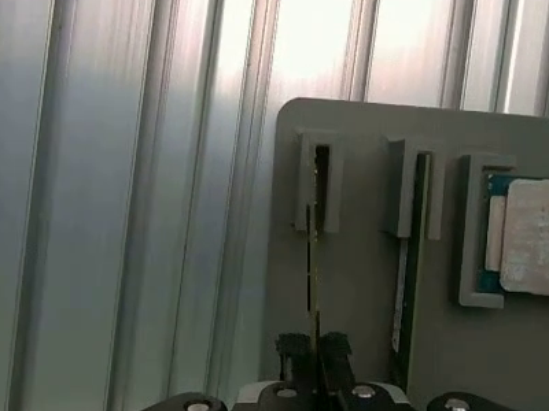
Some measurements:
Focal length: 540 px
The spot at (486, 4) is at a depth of 216 mm.
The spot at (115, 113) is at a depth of 217 mm.
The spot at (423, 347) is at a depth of 215 mm.
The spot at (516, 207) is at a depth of 199 mm.
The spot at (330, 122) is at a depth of 210 mm.
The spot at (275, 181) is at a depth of 213 mm.
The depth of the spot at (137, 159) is 219 mm.
